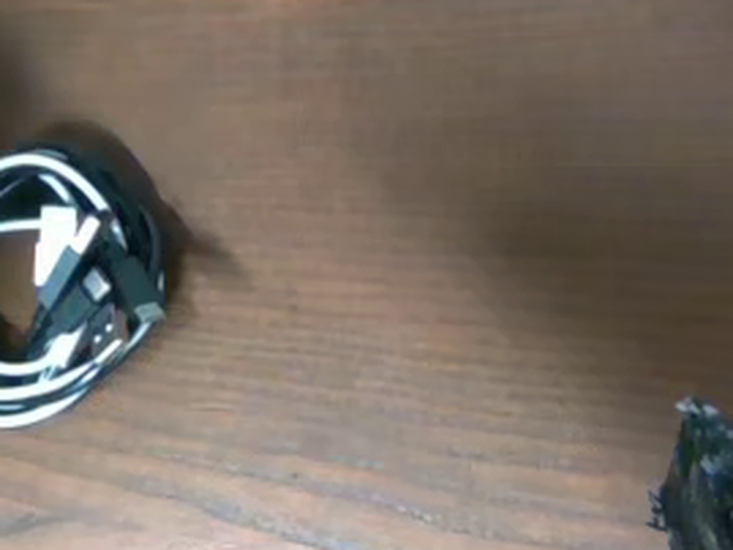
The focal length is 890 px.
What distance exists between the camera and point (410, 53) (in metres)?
0.287

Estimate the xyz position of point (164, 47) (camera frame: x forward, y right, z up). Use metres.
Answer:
(0.302, -0.071, 0.080)

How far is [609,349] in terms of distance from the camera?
257 mm

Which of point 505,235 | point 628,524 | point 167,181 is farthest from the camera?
point 167,181

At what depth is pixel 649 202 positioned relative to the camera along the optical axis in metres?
0.265

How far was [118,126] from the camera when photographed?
0.974 ft

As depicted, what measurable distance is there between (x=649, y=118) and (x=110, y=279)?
163 millimetres

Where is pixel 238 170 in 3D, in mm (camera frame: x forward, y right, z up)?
(286, -42, 34)

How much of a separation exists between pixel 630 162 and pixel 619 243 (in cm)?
2.5

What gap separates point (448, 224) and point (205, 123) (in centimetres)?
8.7

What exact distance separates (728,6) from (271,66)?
0.138m

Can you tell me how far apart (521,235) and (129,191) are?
124 millimetres

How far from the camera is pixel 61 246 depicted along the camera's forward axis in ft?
0.866

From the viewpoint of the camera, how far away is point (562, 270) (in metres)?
0.263

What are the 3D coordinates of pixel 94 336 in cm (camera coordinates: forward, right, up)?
(25.6, -8.1, -1.9)

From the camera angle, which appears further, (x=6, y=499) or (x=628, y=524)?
(x=6, y=499)

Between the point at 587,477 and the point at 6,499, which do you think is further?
the point at 6,499

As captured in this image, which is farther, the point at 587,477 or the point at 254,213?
the point at 254,213

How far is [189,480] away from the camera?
0.264 metres

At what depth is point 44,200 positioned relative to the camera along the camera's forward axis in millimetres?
274

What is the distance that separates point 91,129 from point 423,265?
0.411 feet

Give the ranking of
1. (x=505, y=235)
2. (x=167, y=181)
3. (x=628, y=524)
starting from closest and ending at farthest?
(x=628, y=524), (x=505, y=235), (x=167, y=181)

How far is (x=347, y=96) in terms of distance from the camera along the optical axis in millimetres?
286
